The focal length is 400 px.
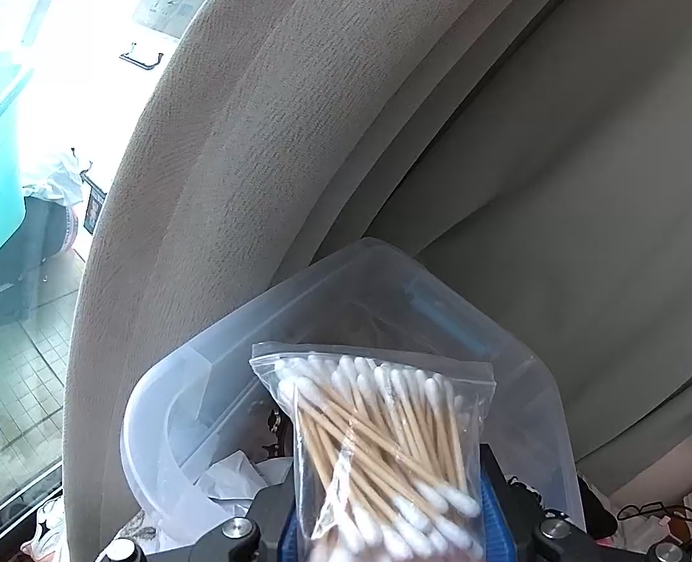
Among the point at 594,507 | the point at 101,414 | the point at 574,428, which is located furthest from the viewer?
the point at 574,428

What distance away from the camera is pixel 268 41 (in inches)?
5.22

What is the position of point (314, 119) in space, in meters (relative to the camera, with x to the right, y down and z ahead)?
(-0.013, -0.063, 0.147)

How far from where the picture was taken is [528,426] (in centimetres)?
28.4

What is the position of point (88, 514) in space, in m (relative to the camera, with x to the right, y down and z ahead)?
(-0.221, 0.175, 0.234)

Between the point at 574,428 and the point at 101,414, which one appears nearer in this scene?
the point at 101,414

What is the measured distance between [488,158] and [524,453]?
0.328 meters

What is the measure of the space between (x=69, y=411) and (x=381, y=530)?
0.213 metres

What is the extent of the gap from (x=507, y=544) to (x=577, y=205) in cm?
42.7

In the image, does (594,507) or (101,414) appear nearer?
(101,414)

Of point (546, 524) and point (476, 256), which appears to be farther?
point (476, 256)

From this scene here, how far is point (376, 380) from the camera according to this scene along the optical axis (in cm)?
11.5

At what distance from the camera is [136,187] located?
149 mm

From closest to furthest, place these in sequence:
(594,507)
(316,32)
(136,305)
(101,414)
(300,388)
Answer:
(300,388) < (316,32) < (136,305) < (101,414) < (594,507)

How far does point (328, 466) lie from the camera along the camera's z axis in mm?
95

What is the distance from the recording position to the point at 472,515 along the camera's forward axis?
8.4cm

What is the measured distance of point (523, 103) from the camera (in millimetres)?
394

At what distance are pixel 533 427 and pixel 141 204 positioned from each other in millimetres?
306

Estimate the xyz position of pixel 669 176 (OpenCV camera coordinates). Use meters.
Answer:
(0.362, -0.144, 0.337)

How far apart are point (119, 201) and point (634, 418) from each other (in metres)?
0.622

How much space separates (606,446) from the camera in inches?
18.53

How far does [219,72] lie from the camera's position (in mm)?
136

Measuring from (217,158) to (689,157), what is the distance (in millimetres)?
484
